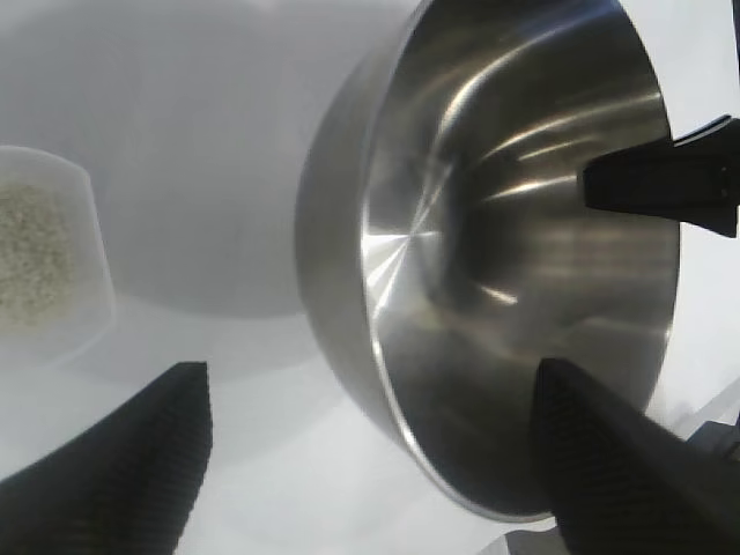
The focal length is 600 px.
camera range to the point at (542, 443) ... 11.7 cm
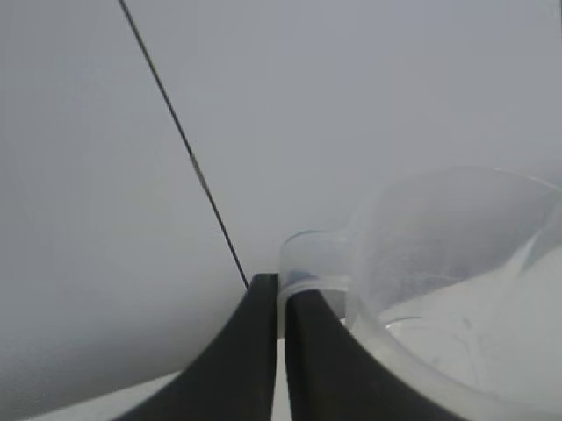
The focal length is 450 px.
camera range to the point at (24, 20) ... 35.2 cm
